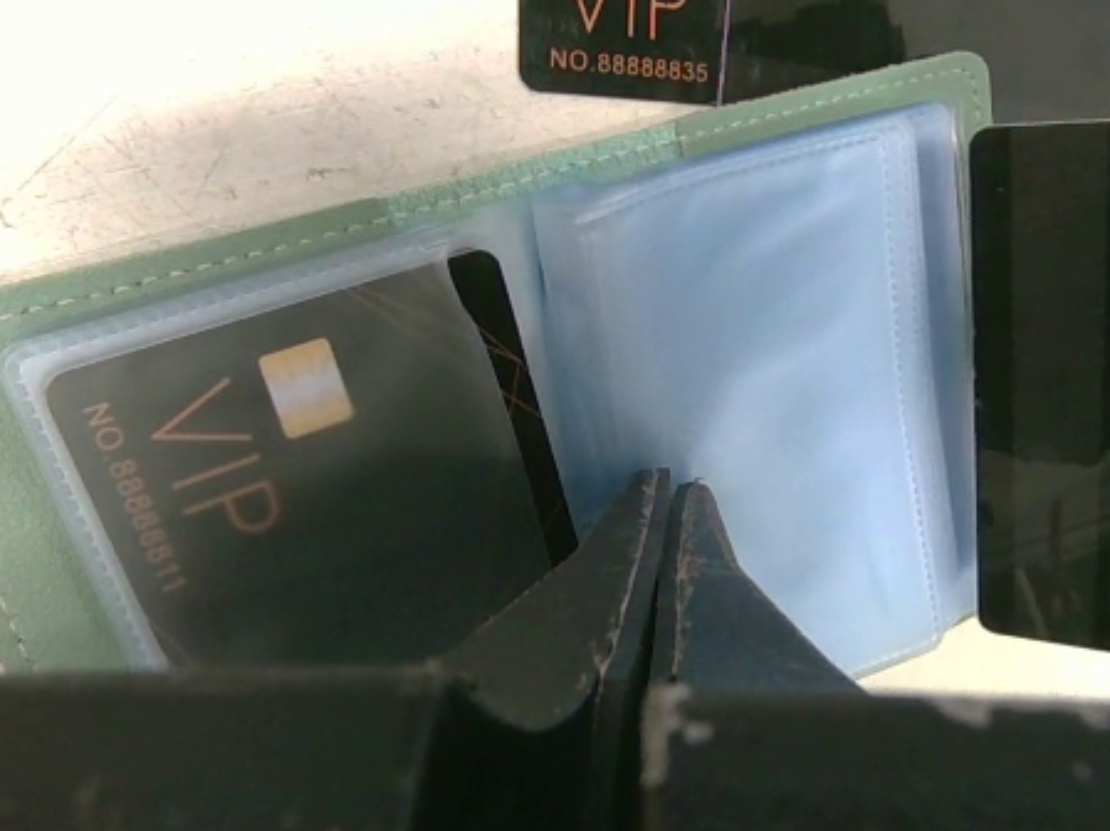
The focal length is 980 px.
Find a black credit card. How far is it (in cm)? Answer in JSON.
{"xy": [302, 471], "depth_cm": 12.1}
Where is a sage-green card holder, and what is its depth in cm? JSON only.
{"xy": [11, 354], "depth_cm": 10.8}
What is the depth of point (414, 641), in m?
0.132
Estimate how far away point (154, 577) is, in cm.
11.5
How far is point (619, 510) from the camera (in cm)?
12.7
